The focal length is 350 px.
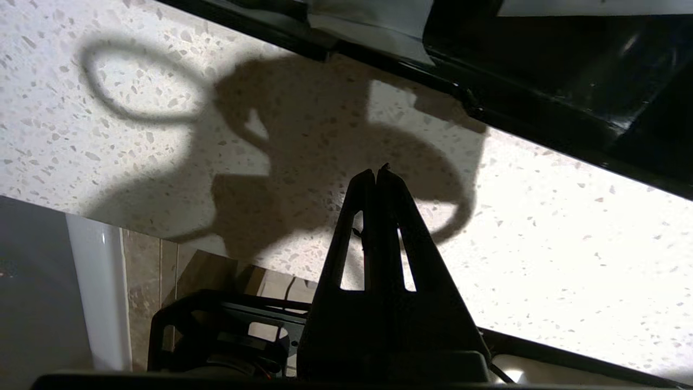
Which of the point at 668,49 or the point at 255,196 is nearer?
the point at 668,49

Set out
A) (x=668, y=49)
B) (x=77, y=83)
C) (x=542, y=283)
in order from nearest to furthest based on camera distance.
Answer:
(x=668, y=49) < (x=77, y=83) < (x=542, y=283)

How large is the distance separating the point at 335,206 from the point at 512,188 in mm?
91

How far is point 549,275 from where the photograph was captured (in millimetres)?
203

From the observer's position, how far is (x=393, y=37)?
0.397ft

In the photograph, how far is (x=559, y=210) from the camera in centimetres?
18.1

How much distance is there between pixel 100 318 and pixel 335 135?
0.71 m

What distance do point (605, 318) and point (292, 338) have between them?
243 millimetres

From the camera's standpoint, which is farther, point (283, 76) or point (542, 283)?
point (542, 283)

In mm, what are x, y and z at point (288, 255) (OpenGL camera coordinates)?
(-36, -35, -212)

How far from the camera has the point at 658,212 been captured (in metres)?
0.18

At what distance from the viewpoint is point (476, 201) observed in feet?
0.60

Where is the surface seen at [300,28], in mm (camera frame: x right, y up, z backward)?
(-14, 49, -102)

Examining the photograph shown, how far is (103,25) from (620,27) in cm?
20.3

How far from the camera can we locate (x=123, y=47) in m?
0.15

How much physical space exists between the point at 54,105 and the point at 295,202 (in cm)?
12.7

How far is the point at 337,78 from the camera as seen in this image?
0.506ft

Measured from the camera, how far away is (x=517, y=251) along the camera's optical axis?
0.20m

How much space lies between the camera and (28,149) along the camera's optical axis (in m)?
0.19

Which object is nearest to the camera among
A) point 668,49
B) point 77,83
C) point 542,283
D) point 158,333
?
point 668,49

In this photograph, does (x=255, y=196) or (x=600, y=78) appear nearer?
(x=600, y=78)

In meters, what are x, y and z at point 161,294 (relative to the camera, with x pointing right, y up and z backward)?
(-0.342, -0.175, -0.640)

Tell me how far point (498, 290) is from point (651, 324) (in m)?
0.10
